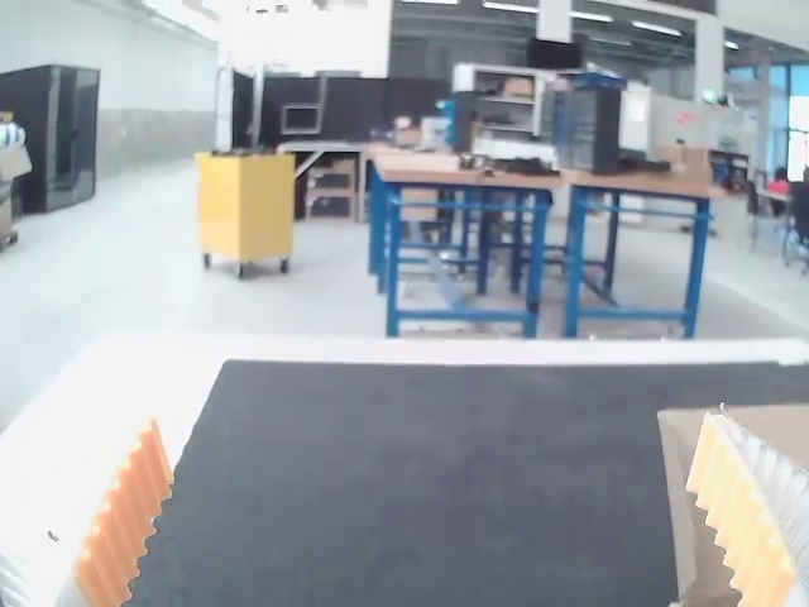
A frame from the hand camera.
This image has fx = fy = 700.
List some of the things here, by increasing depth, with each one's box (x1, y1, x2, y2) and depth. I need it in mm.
cardboard box: [657, 405, 809, 607]; 374 mm
black mat: [129, 362, 809, 607]; 669 mm
black computer tower: [564, 87, 622, 175]; 3044 mm
blue workbench: [368, 162, 560, 338]; 3403 mm
blue workbench: [564, 176, 712, 338]; 3408 mm
black computer tower: [453, 91, 478, 154]; 4110 mm
white shelf unit: [453, 63, 554, 140]; 4652 mm
yellow tool cart: [196, 152, 295, 278]; 4771 mm
cardboard box: [503, 77, 535, 97]; 4993 mm
cardboard box: [396, 128, 421, 147]; 5307 mm
black computer tower: [0, 66, 100, 214]; 6316 mm
black chair: [746, 181, 766, 248]; 7128 mm
cardboard box: [331, 158, 356, 175]; 7452 mm

